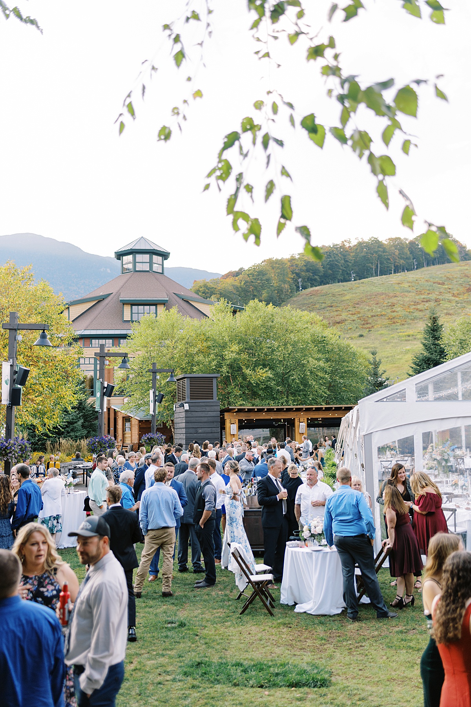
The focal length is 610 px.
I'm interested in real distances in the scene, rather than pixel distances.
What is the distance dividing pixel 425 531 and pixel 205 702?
4557 millimetres

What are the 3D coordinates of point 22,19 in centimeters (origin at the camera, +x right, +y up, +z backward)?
(-150, 236, -431)

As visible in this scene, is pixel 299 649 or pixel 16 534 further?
pixel 16 534

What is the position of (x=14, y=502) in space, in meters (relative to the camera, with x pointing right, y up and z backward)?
(-3.27, -2.20, -9.05)

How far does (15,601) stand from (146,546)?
6.37m

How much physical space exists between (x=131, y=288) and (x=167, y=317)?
73.8 ft

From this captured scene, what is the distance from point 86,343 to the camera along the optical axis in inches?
2392

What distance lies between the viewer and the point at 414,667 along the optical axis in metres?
6.14

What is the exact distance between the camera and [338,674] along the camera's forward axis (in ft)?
19.6

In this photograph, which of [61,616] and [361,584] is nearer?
[61,616]

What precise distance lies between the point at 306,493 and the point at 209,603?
2.17 meters

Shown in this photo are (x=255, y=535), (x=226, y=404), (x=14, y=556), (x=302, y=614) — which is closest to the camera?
(x=14, y=556)

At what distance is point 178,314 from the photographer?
150 ft

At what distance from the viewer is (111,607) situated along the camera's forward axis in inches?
139

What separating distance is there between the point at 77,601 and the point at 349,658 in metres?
3.90

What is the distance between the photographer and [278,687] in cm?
574

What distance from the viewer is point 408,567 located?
327 inches

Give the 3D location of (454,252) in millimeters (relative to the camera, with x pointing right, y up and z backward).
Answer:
(802, 370, -2240)

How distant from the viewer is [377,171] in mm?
2283

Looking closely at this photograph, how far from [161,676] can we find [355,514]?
3.09 m

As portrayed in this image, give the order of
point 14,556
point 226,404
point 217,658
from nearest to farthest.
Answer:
1. point 14,556
2. point 217,658
3. point 226,404

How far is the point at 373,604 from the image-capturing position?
26.2 feet
